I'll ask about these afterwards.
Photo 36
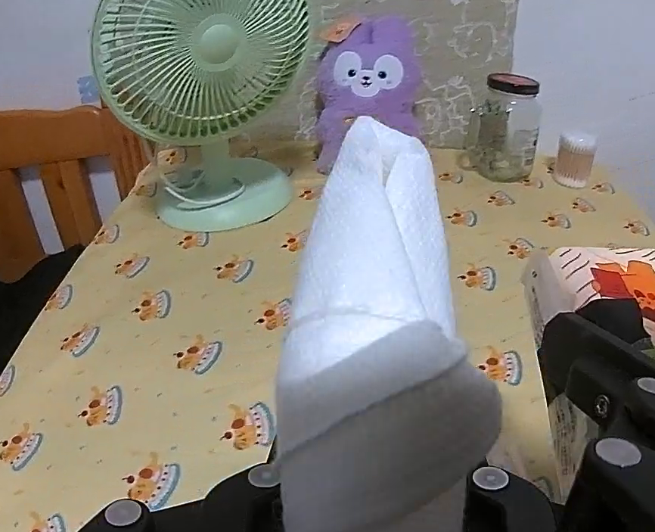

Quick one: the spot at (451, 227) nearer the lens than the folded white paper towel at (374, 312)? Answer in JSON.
{"result": false}

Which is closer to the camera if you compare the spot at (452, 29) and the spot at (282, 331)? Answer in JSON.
{"result": "spot at (282, 331)"}

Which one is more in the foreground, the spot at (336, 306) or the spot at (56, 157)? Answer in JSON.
{"result": "spot at (336, 306)"}

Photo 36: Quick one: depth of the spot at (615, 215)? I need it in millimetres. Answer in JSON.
{"result_mm": 519}

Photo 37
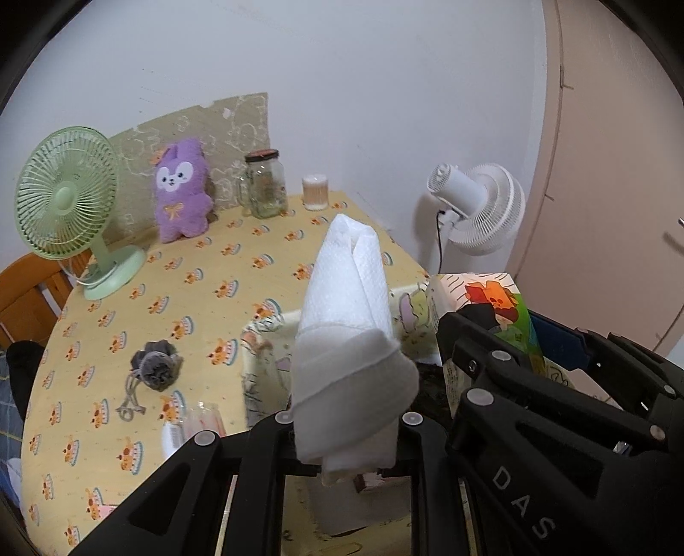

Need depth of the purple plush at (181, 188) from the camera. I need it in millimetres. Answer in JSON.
{"result_mm": 421}

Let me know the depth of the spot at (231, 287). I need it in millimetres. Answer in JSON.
{"result_mm": 350}

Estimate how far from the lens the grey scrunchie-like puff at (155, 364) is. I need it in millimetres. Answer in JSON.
{"result_mm": 208}

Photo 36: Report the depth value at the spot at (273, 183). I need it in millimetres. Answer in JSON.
{"result_mm": 559}

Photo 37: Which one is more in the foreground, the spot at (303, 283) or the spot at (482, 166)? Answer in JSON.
{"result": "spot at (303, 283)"}

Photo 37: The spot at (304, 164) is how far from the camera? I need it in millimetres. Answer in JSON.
{"result_mm": 589}

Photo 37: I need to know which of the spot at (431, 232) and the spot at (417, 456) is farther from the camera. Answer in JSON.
{"result": "spot at (431, 232)"}

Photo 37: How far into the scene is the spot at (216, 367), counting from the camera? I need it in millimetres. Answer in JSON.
{"result_mm": 252}

